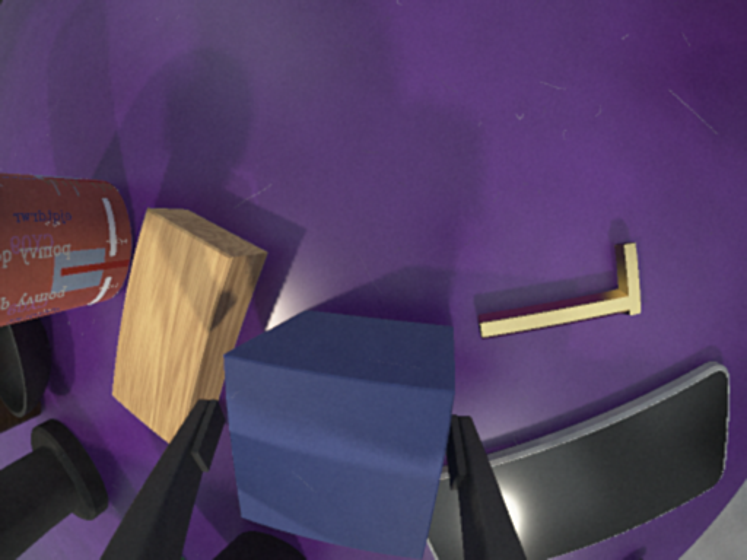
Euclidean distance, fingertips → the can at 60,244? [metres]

0.128

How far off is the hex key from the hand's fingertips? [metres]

0.090

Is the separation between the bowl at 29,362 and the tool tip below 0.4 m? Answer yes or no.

yes

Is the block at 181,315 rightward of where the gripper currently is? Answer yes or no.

no

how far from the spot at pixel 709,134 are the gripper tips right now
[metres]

0.185

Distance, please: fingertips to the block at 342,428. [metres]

0.023

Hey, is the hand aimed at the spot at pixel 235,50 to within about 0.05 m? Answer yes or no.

no

